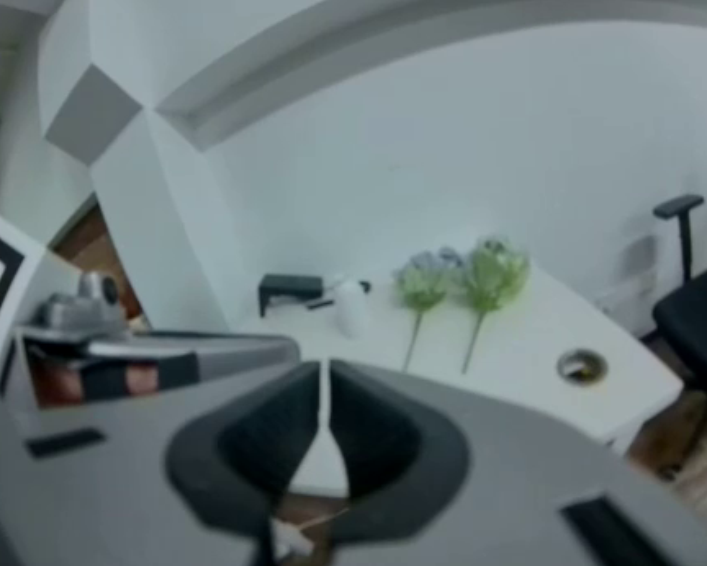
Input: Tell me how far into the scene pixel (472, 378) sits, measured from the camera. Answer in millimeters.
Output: The depth is 317 mm.
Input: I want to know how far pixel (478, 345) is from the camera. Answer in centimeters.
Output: Looks like 36.4 cm.
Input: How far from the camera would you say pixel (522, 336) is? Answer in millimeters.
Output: Somewhere near 343 mm.
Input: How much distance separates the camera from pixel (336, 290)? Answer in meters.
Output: About 0.455 m.
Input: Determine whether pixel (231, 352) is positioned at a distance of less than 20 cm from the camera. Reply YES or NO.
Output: YES
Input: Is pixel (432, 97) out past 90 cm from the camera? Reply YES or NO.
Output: NO
